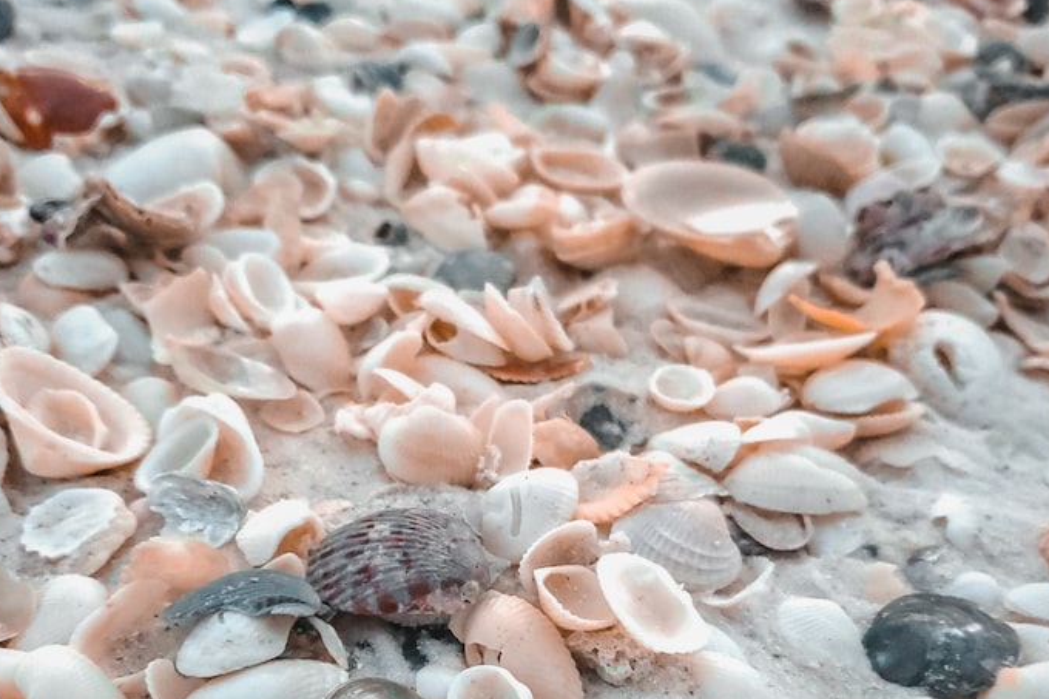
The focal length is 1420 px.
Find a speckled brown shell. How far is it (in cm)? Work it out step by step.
Position in the image: (401, 567)
Opposite edges: (309, 568), (489, 563)
Size in the image = √((489 - 309)² + (568 - 563)²) = 180 px
Real size ≈ 2.6 cm
Depth = focal length × real size / size in the image = 1420 × 2.6 / 180 = 20.5 cm
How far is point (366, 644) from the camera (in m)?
0.203
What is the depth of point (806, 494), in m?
0.232
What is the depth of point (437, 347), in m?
0.257
